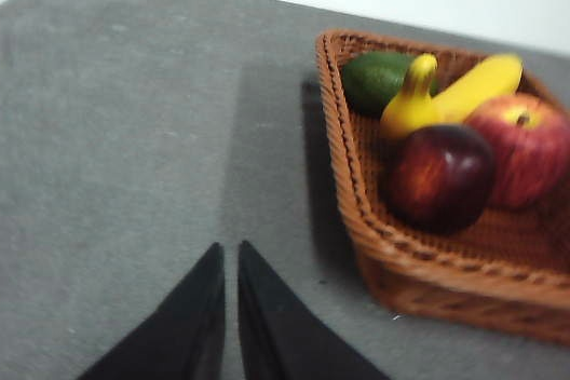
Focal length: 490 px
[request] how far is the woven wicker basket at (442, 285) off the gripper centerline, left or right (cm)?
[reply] 9.1 centimetres right.
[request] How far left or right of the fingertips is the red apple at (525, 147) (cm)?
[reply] 18.1 centimetres right.
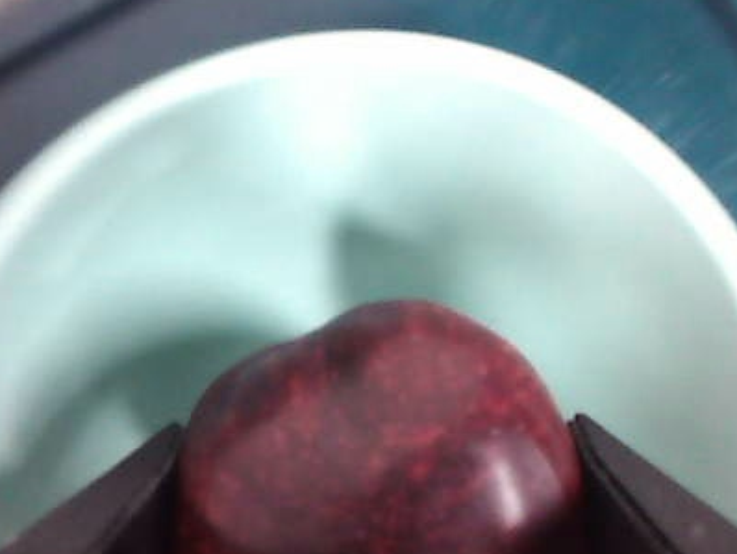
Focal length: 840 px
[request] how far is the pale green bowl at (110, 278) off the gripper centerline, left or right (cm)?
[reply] 4.6 centimetres left.
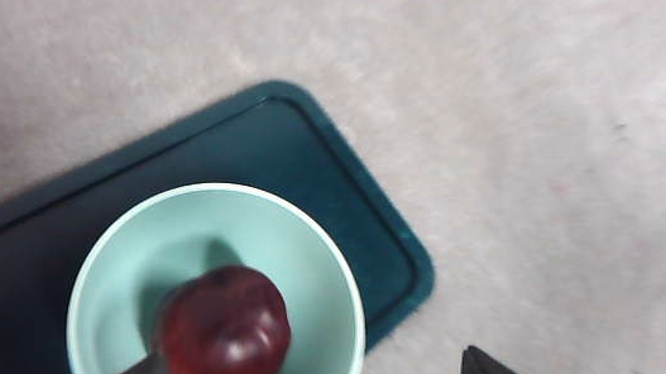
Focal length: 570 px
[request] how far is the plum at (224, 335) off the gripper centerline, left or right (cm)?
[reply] 3.8 centimetres left.
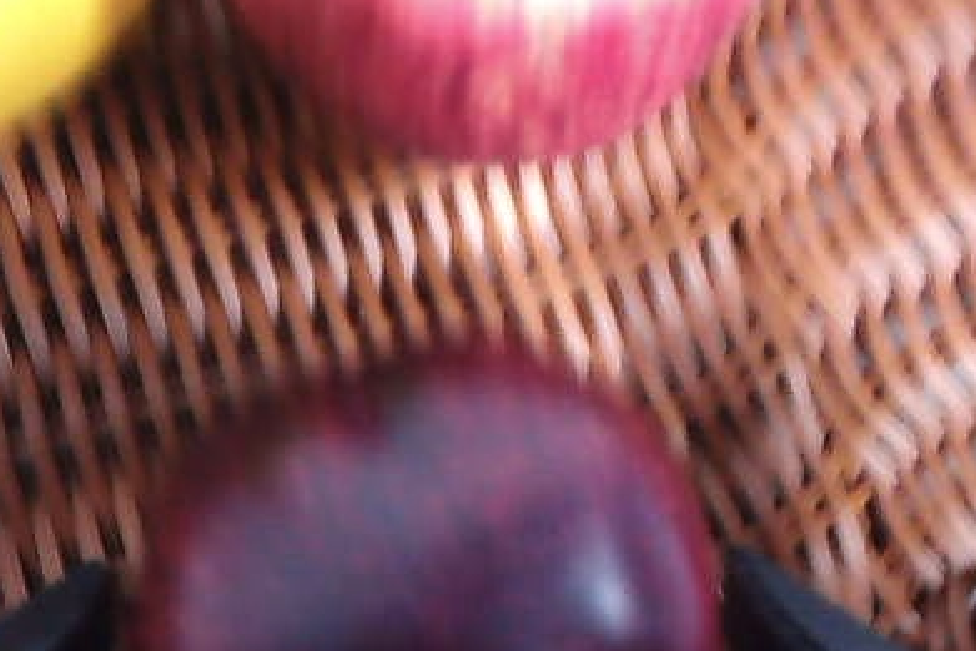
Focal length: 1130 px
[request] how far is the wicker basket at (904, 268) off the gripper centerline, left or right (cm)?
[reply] 6.2 centimetres right.
